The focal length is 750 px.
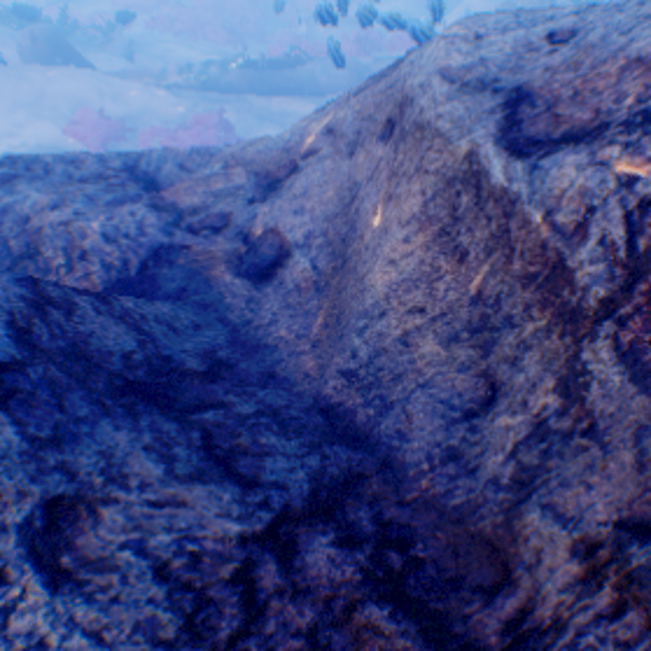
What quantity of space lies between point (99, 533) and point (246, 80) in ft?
56.8

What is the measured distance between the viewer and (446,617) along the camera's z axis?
332 centimetres

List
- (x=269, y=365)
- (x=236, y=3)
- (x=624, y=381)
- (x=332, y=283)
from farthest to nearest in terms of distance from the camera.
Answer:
1. (x=236, y=3)
2. (x=332, y=283)
3. (x=269, y=365)
4. (x=624, y=381)

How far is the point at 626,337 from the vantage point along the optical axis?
134 inches

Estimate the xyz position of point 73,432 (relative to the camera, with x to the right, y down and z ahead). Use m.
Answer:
(-1.21, 0.51, 3.60)

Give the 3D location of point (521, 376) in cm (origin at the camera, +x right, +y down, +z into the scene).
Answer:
(98, 25, 372)

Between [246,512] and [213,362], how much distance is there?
114 cm

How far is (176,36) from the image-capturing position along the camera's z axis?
77.7 feet

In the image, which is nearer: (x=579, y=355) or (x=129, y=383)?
(x=579, y=355)

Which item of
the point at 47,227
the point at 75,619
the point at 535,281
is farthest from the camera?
the point at 47,227

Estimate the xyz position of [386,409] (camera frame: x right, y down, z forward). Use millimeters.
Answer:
(331, 454, 4100)

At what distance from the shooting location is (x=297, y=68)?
18.8 metres

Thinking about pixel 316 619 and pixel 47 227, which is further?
pixel 47 227

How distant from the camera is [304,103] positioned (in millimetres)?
18455

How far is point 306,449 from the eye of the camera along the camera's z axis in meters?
3.95

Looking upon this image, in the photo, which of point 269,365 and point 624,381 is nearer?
point 624,381

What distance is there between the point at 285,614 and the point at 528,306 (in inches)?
74.8

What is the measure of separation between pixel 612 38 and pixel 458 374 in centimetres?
222

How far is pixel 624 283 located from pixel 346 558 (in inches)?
70.6

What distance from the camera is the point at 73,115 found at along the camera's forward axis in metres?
16.9

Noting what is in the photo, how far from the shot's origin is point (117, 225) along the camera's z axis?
17.3ft

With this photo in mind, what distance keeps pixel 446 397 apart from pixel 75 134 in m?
14.9

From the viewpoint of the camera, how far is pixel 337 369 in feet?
13.9
